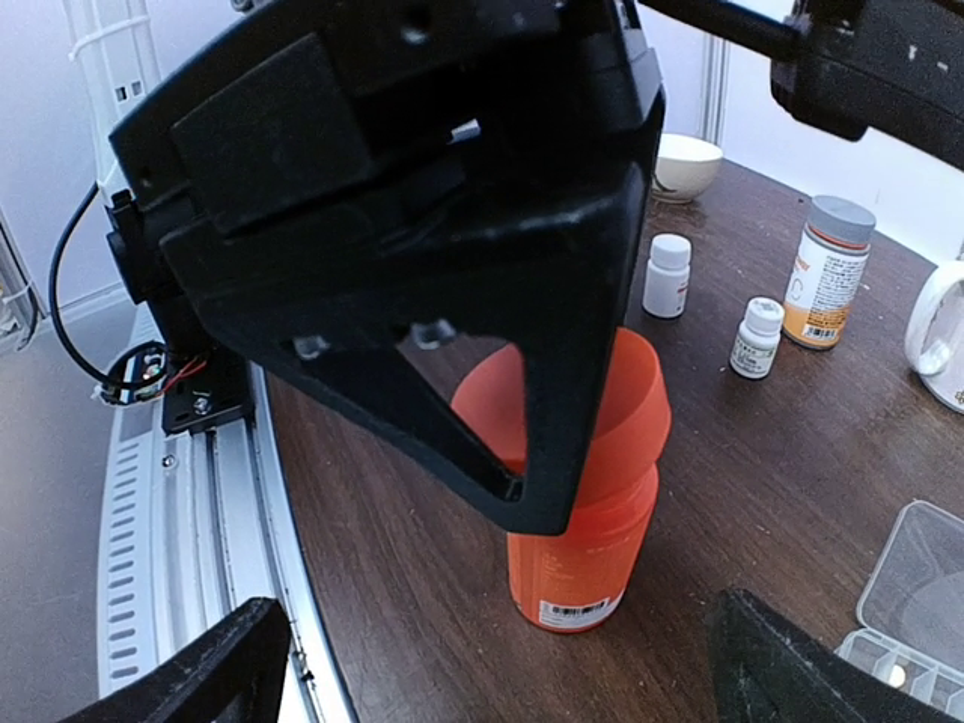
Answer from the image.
From the cap at pixel (671,252), which vertical direction in the image leads to the orange bottle? Say up or down.
Answer: down
If we want the gripper farther from the orange bottle, do we nudge it right or left?
Answer: left
To widen the gripper's gap from the cap at pixel (671,252), is a move to the left or to the right needed?
Answer: left
For the cap at pixel (671,252) to reach the orange bottle, which depth direction relative to the camera is needed: farther or closer?
Answer: closer
